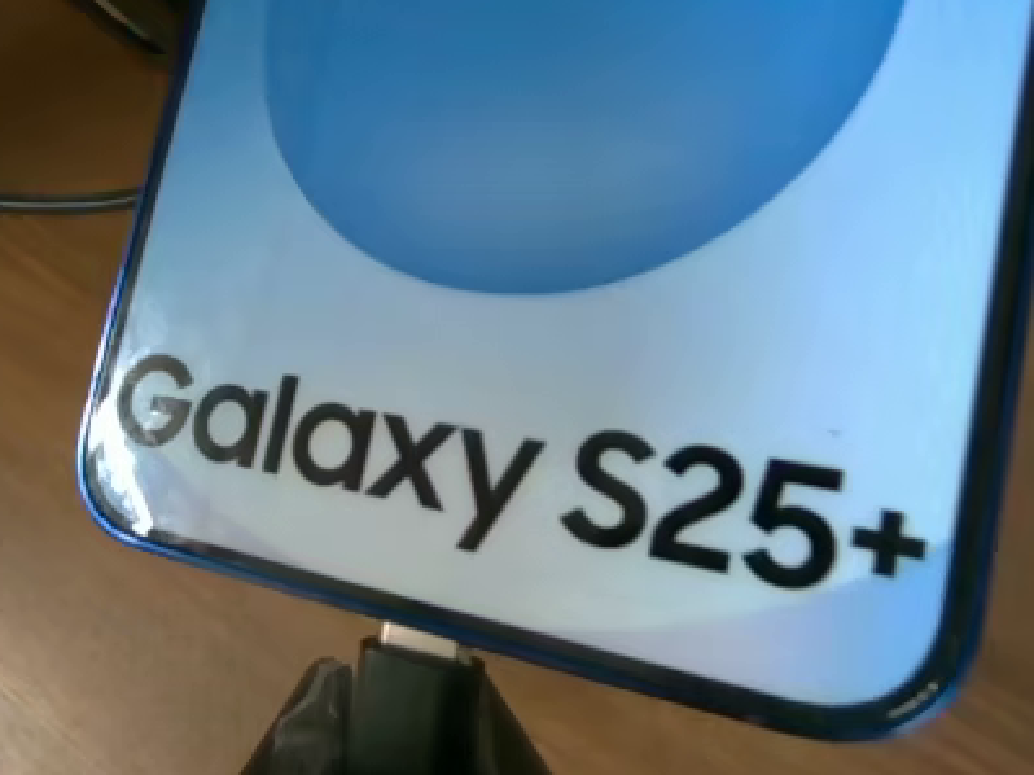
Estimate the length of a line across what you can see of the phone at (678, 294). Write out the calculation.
Actual size ≈ 8.0 cm
Edges: (140, 216), (1020, 345)
Size in the image = √((1020 − 140)² + (345 − 216)²) = 889 px
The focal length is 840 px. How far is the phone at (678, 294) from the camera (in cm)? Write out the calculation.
Distance = focal length × actual size / size in the image = 840 × 8.0 / 889 = 7.6 cm
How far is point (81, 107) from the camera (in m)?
0.568
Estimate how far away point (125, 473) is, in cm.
8.0
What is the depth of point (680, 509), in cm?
6.8
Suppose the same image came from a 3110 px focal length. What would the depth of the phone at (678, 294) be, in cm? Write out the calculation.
Distance = focal length × actual size / size in the image = 3110 × 8.0 / 889 = 28.0 cm
